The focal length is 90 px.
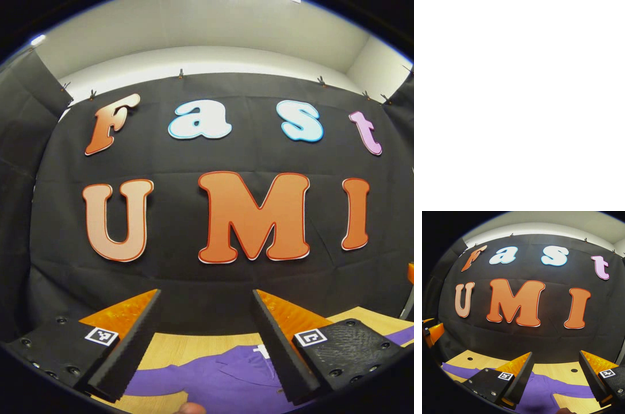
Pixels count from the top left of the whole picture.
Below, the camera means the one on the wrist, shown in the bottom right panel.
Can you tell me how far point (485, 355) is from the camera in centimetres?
67.5

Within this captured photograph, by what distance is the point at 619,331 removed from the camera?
44.9cm

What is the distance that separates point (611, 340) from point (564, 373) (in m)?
0.540

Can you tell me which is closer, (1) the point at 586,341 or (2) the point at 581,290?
(2) the point at 581,290

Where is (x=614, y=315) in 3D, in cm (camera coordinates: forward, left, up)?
(45.8, -71.1, -1.8)

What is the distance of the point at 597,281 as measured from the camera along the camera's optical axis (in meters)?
0.454

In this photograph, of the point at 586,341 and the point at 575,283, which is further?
the point at 586,341

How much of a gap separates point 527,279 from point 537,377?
2.263 feet

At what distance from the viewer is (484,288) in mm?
557

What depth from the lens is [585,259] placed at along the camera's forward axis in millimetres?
448

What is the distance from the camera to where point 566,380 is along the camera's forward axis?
1.231 feet

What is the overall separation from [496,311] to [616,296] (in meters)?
0.931

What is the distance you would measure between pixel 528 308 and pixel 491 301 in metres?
0.241

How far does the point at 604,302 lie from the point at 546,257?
554 millimetres

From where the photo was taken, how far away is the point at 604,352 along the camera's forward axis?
0.497 m

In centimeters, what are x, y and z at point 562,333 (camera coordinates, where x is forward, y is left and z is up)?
(54.2, -25.2, -15.7)

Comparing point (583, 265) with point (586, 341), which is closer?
point (583, 265)

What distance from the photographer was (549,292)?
50.4cm

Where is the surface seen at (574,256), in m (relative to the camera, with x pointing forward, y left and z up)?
(0.459, -0.312, 0.467)

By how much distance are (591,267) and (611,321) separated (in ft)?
1.730

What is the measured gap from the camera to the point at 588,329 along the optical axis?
20.24 inches
